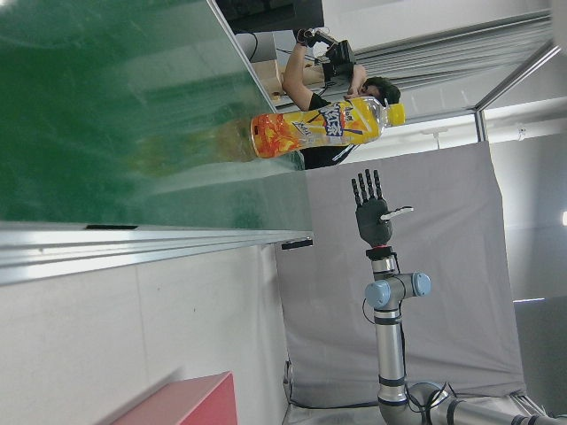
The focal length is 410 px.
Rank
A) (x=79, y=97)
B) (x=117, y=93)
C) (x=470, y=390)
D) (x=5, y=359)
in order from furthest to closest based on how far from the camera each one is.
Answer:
1. (x=470, y=390)
2. (x=5, y=359)
3. (x=117, y=93)
4. (x=79, y=97)

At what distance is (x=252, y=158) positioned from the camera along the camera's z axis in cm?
58.1

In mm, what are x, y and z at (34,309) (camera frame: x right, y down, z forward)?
(-251, 98, 408)

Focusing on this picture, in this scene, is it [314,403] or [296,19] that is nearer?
[296,19]

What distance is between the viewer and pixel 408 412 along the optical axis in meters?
1.203

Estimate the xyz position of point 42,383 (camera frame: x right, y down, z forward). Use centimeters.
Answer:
(-24.1, 17.2, 40.7)

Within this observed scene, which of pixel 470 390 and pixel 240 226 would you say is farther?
pixel 470 390

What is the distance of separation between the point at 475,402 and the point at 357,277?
2.120ft

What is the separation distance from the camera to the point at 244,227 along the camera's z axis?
0.482 metres

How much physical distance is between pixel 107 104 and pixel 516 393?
187.6cm

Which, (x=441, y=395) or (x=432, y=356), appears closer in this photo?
(x=441, y=395)

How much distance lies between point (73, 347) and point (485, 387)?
164.3 cm

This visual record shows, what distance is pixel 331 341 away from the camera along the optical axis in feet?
5.637

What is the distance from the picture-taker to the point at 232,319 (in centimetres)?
105.0

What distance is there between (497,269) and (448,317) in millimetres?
272

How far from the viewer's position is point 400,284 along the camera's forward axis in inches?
48.29

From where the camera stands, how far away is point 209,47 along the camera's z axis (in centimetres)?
42.4

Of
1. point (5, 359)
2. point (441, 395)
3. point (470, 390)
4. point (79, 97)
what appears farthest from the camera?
point (470, 390)

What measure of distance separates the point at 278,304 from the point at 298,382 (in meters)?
0.344

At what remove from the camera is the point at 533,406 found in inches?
58.51

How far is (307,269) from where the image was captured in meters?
1.744

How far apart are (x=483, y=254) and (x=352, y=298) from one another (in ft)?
1.824

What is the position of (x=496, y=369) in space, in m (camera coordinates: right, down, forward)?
(0.839, 0.624, 1.613)
